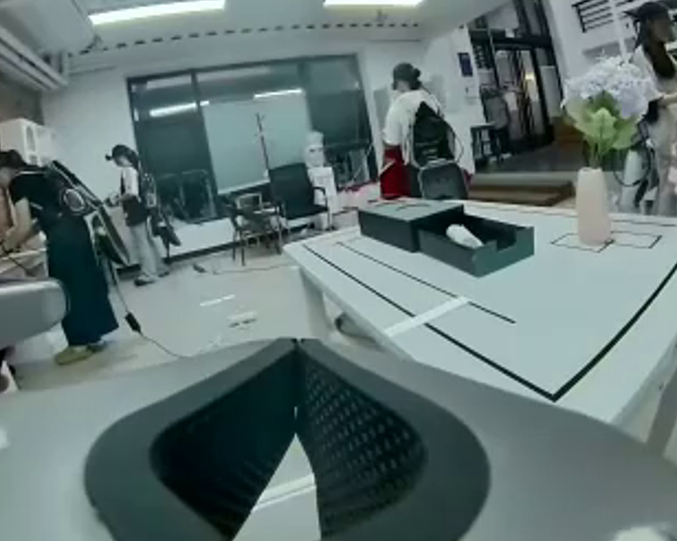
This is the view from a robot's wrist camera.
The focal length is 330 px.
Between point 275,49 and point 91,102, the one lying at greater depth is point 275,49.
As for point 539,284 and point 262,183, the farther away is point 262,183.
The range from the camera to point 291,291 is 2.72 meters.
Point 482,1 is at a depth of 3.32 meters.
Looking through the camera, point 218,192 is about 4.22 meters away.
Point 262,183 and point 539,284 sit about 4.33 meters from each other.
